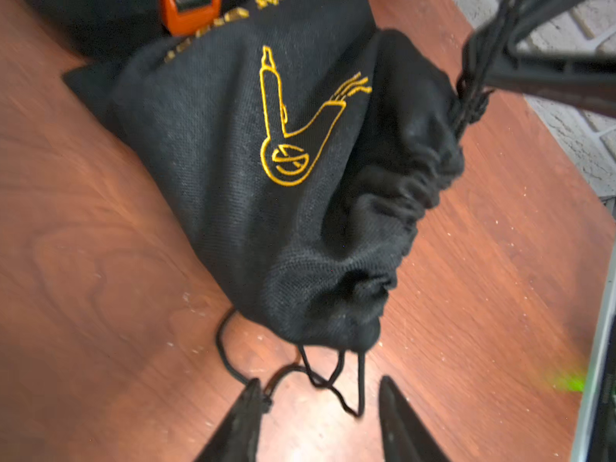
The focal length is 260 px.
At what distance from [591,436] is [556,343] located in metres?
0.082

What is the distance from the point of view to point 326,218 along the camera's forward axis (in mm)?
126

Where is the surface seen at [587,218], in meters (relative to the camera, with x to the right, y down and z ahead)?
(0.384, -0.016, 0.333)

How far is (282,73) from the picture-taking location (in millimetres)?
156

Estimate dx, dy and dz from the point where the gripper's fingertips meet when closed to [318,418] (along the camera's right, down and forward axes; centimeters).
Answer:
(0.2, 5.9, 6.9)

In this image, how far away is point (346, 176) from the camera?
138mm

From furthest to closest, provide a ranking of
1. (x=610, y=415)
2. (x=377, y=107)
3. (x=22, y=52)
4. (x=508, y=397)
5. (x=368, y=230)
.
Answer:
(x=610, y=415), (x=508, y=397), (x=22, y=52), (x=377, y=107), (x=368, y=230)

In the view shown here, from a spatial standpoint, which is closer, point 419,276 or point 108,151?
point 108,151

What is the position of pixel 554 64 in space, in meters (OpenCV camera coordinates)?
(0.095, -0.060, 0.096)

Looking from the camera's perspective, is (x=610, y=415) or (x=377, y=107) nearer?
(x=377, y=107)

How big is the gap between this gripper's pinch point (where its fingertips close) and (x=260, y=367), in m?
0.078

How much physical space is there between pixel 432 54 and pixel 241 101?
0.273 metres

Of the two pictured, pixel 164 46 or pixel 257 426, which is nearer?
pixel 257 426

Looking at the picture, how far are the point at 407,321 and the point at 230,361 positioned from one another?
0.135 metres

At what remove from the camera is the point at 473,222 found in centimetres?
25.5

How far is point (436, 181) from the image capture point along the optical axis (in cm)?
11.8

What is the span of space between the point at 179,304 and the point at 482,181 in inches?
12.07

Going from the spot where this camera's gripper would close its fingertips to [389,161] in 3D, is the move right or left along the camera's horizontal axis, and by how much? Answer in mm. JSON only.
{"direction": "right", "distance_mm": 35}

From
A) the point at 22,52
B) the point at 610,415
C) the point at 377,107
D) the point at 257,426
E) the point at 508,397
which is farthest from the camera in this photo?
the point at 610,415

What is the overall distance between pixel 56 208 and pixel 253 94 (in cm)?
12.1

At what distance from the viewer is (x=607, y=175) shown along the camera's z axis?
39.5 cm

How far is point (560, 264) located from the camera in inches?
11.34

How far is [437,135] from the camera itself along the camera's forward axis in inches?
4.62

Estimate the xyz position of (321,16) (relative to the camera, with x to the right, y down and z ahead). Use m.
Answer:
(0.009, -0.126, 0.167)

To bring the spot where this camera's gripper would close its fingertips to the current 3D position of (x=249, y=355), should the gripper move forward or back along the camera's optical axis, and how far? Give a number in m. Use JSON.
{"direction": "forward", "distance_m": 0.065}

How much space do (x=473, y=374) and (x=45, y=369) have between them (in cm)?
28.5

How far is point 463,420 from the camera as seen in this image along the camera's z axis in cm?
19.7
